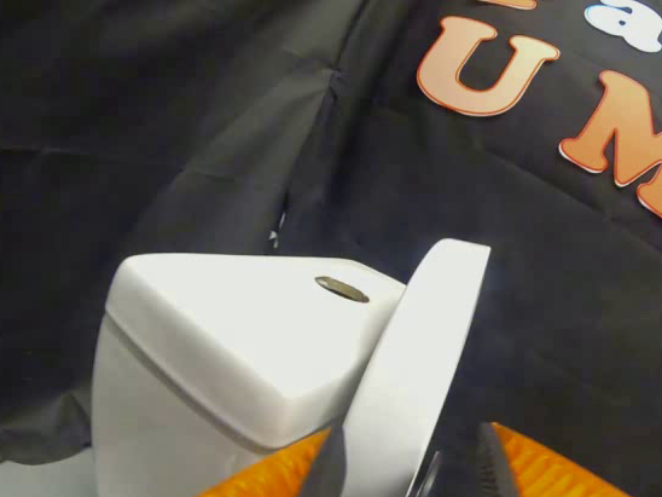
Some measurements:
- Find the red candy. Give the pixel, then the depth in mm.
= Not in this picture.
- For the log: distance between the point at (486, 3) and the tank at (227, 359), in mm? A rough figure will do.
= 1384
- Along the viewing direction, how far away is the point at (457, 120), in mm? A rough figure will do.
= 1026
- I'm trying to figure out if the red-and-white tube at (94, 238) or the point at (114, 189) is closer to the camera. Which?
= No red-and-white tube in view.
